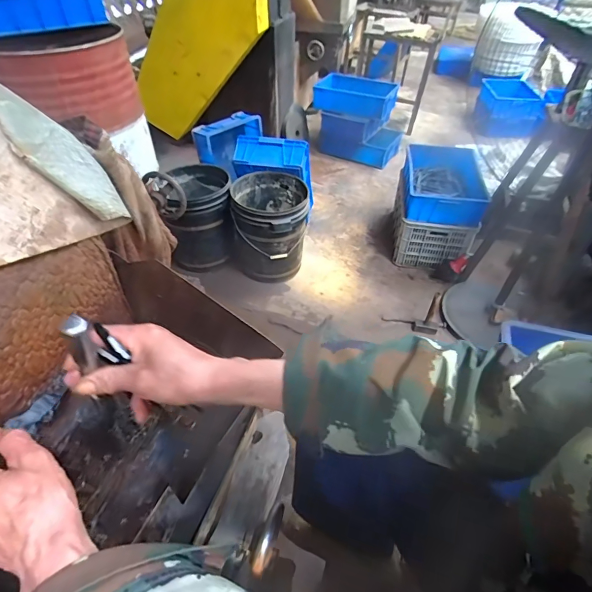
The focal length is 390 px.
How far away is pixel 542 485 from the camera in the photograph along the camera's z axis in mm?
263

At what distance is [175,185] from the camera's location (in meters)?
0.905

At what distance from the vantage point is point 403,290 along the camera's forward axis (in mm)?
1977

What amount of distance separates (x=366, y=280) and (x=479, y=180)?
2.685 feet

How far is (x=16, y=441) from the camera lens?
32.3 cm

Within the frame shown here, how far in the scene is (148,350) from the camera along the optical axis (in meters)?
0.365

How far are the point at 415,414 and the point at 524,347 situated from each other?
1.612ft

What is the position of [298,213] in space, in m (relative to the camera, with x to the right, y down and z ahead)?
(0.012, -0.362, 1.708)

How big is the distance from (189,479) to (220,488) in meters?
0.076

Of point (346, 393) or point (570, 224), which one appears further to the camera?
point (570, 224)

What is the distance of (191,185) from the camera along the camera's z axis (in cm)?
207.3

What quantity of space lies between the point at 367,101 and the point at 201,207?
150.2 centimetres

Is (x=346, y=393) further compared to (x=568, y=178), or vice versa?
(x=568, y=178)

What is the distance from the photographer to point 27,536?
275 millimetres

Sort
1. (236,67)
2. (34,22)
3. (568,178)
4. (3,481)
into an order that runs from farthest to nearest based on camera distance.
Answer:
1. (236,67)
2. (34,22)
3. (568,178)
4. (3,481)

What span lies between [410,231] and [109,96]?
4.845ft

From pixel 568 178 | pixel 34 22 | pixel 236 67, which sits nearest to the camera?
pixel 568 178

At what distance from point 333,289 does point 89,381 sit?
1646 millimetres

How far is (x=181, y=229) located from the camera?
5.960ft

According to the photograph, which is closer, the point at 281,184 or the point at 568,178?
the point at 568,178

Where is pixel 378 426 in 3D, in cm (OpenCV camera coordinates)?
(7.5, 11.9, 35.7)

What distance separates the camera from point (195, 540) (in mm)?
495

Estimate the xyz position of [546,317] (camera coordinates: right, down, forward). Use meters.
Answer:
(1.118, 0.096, 1.750)
